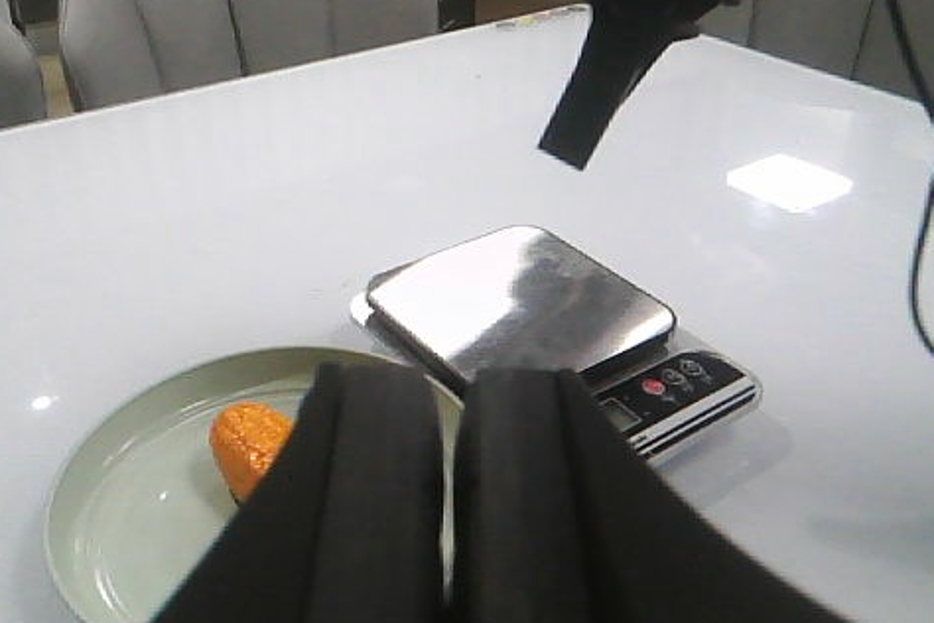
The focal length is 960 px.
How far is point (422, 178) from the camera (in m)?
0.774
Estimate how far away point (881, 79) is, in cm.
119.2
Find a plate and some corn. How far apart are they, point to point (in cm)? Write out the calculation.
Plate: pixel (117, 511), depth: about 43.9 cm
Corn: pixel (253, 446), depth: about 43.1 cm
Gap across the image: about 7.0 cm
Depth gap = 43.9 - 43.1 = 0.8 cm
Distance = sqrt(gap across the image^2 + depth gap^2) = sqrt(7.0^2 + 0.8^2) = 7.0 cm
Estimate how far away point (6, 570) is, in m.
0.424
